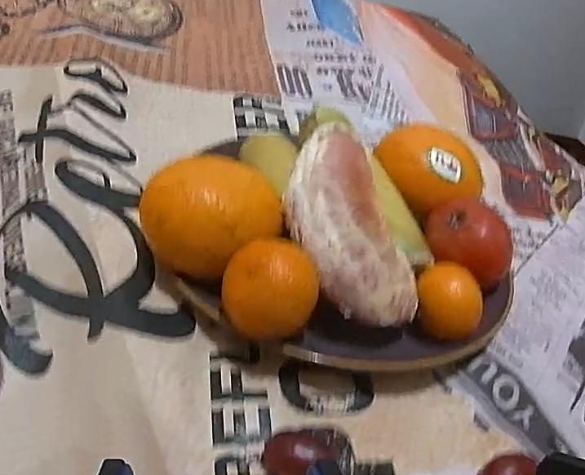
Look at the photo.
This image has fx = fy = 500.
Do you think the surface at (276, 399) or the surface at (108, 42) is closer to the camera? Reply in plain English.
The nearer one is the surface at (276, 399).
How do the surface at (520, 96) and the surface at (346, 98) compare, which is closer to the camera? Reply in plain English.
The surface at (346, 98), it seems.
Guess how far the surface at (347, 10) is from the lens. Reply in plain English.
That's 22.6 inches.
